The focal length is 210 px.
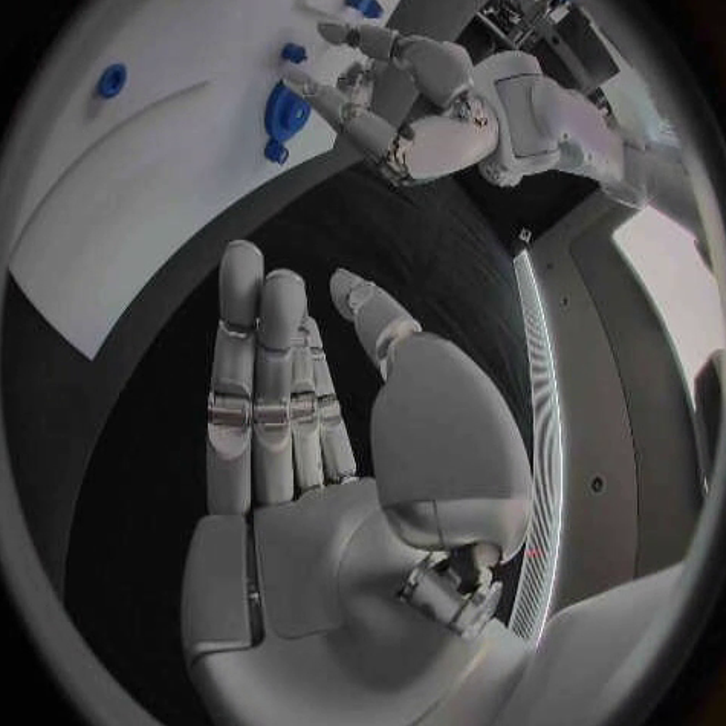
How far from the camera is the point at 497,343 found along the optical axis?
122.2 cm

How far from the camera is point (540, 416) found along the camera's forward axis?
3.943 ft

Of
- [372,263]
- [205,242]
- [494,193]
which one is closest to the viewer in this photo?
[205,242]

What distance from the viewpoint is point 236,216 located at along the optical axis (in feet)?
0.632

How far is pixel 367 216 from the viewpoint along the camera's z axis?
963 mm

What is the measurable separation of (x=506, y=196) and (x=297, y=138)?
9.425ft

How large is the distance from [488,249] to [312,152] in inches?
80.28

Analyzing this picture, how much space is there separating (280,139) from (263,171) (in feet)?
0.130

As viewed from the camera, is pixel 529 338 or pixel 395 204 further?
pixel 529 338

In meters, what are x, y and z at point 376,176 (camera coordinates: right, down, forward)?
(0.095, -0.969, 1.130)

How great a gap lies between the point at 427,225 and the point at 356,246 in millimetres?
652

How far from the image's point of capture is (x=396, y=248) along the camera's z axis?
3.240 feet

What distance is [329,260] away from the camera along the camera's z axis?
2.557 ft

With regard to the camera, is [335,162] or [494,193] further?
[494,193]

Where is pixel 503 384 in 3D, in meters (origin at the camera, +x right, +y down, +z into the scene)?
(0.892, 0.109, 1.132)

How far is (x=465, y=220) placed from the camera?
1611mm

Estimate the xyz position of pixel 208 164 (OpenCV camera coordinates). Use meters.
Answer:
(-0.123, -0.128, 0.107)

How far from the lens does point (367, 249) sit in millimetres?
889

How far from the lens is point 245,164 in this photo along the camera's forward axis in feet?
0.475

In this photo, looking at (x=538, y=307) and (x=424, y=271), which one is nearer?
(x=424, y=271)

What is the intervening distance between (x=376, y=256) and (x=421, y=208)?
0.675m

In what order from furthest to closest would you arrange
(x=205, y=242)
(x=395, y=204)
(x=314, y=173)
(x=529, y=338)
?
(x=529, y=338), (x=395, y=204), (x=314, y=173), (x=205, y=242)

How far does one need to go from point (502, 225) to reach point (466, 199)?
0.664 meters
